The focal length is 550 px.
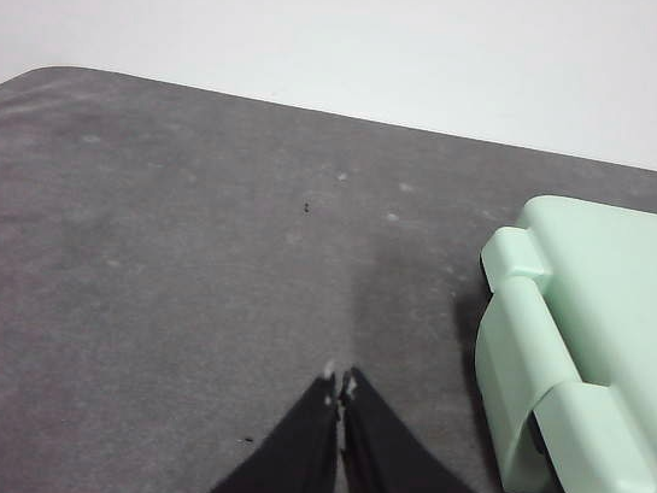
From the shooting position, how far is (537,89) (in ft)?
2.24

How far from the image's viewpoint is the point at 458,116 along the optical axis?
0.71 metres

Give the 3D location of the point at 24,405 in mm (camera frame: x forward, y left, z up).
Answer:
(256, 140, -74)

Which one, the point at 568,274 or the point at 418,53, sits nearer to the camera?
the point at 568,274

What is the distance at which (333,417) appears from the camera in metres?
0.10

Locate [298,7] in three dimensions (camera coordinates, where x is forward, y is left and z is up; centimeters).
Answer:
(64.9, 3.5, 27.9)

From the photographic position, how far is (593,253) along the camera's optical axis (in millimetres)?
282

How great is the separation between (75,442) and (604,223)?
300 mm

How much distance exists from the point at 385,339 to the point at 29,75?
54.9 cm

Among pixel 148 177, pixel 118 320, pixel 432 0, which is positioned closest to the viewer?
pixel 118 320

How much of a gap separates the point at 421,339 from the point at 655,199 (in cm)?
44.3

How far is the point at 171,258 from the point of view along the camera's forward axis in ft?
1.23

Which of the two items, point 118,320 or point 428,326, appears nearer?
point 118,320

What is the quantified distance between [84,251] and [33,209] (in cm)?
6.8

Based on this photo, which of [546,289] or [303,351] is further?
[303,351]

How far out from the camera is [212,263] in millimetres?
376

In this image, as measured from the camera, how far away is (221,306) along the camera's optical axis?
0.34m

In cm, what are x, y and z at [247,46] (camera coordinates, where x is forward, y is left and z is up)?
(67.5, 9.8, 24.3)

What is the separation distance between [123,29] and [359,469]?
700 mm

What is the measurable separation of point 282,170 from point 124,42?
12.08 inches

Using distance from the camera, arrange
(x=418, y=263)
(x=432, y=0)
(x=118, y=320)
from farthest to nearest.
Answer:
(x=432, y=0)
(x=418, y=263)
(x=118, y=320)

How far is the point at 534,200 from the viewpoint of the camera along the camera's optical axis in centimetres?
33.7

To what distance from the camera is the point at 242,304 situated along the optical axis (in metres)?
0.34
